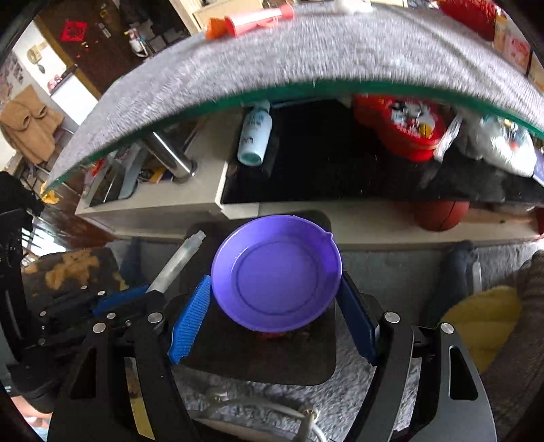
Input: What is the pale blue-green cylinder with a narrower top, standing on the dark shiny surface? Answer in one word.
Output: Bottle
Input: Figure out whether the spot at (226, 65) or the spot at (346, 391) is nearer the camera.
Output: The spot at (226, 65).
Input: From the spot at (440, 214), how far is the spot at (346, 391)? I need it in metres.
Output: 0.378 m.
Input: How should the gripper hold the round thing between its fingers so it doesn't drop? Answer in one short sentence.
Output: Grip it gently but firmly on opposite sides of its rim and keep it level.
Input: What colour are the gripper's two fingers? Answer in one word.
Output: Blue
